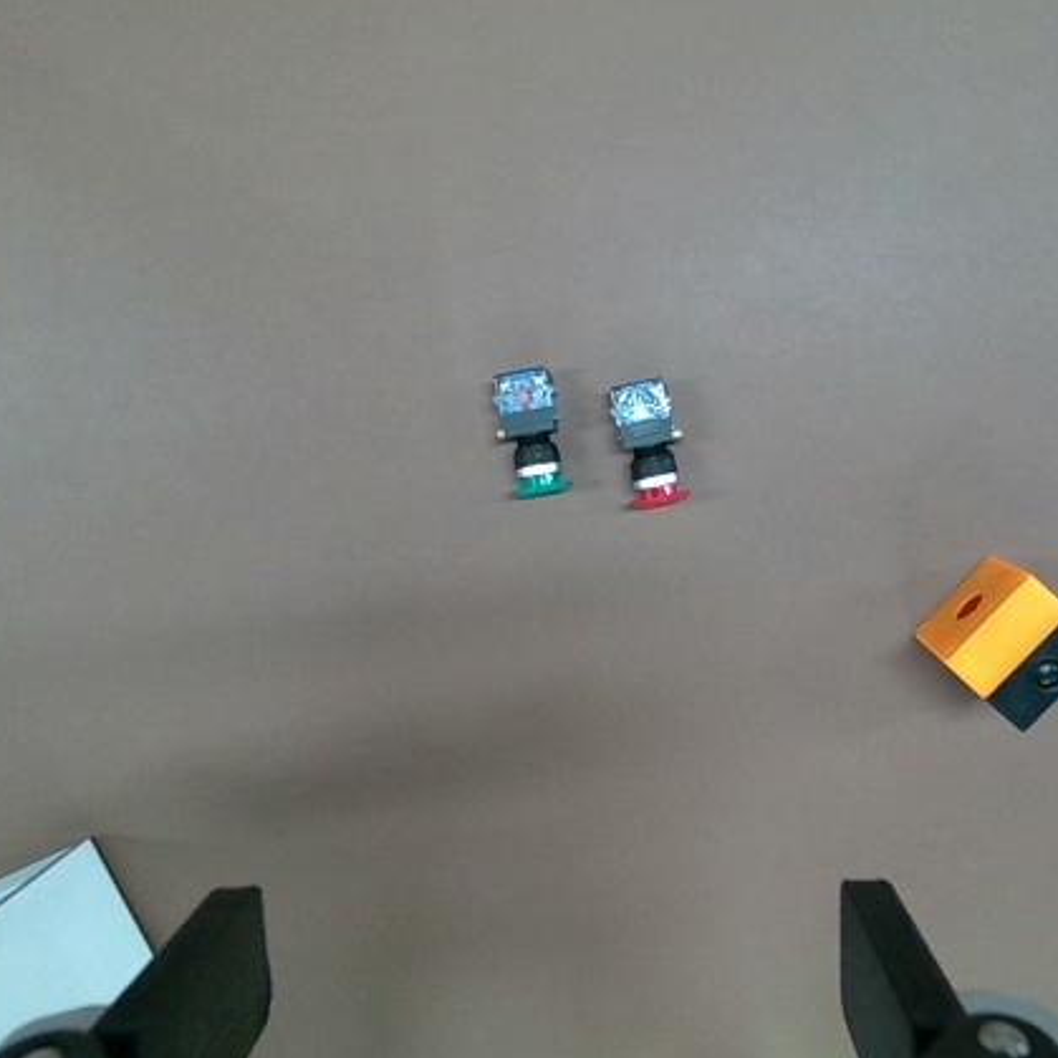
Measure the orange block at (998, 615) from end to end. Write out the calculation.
Actual size ≈ 7.1 cm
Edges: (950, 668), (1034, 578)
Apparent size = √((1034 − 950)² + (668 − 578)²) = 123 px
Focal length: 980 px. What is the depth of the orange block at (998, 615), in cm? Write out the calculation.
Depth = focal length × actual size / apparent size = 980 × 7.1 / 123 = 56.6 cm
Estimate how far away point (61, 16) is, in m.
0.608
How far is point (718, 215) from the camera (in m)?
0.610
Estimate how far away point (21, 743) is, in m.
0.683
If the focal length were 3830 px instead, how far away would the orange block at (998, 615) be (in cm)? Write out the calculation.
Depth = focal length × actual size / apparent size = 3830 × 7.1 / 123 = 221.1 cm
